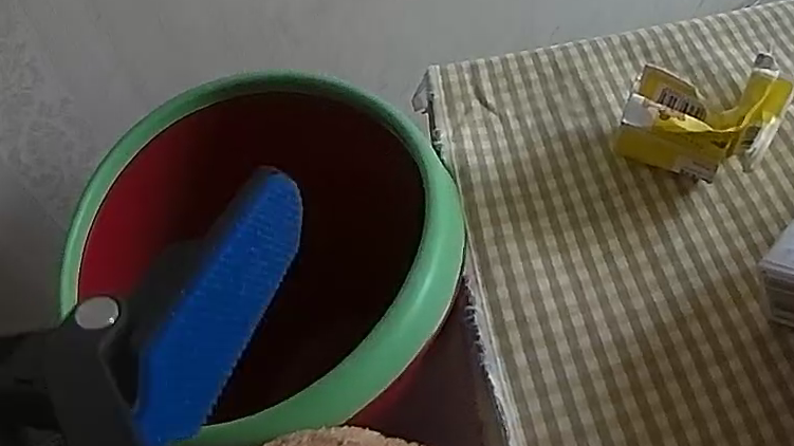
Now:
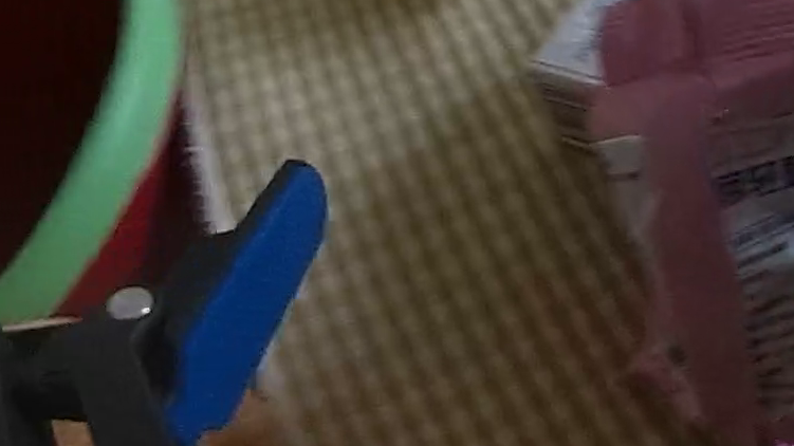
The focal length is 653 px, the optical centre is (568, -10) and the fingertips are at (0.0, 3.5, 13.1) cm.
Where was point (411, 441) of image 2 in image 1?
out of view
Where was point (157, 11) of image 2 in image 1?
[449, 198]
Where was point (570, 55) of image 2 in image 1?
[793, 258]
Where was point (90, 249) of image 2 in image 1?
[391, 380]
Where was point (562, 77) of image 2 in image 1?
[787, 274]
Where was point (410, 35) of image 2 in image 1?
[656, 234]
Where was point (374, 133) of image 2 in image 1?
[628, 308]
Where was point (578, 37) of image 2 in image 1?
out of view
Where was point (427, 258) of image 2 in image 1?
[665, 404]
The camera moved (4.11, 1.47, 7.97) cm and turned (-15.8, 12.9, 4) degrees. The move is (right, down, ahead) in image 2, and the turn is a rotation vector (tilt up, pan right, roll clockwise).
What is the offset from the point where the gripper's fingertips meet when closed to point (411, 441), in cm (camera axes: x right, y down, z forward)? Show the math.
In image 1: out of view, so can't triangulate
Depth by eye ~ 16.6 cm
Right of the camera ~ -5.0 cm
Down from the camera ~ 14.3 cm
Offset = (right, down, depth) - fingertips = (-5.0, 14.3, 16.6) - (0.0, 3.5, 13.1) = (-5.0, 10.8, 3.5) cm
Would closing now pinch that exact spot? no
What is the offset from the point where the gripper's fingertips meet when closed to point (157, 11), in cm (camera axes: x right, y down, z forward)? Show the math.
In image 1: (449, 198)
Lens distortion: too large to triangulate
Depth by eye ~ 22.4 cm
Right of the camera ~ -16.5 cm
Down from the camera ~ 0.8 cm
Offset = (right, down, depth) - fingertips = (-16.5, 0.8, 22.4) - (0.0, 3.5, 13.1) = (-16.5, -2.7, 9.3) cm
Would closing now pinch that exact spot? no
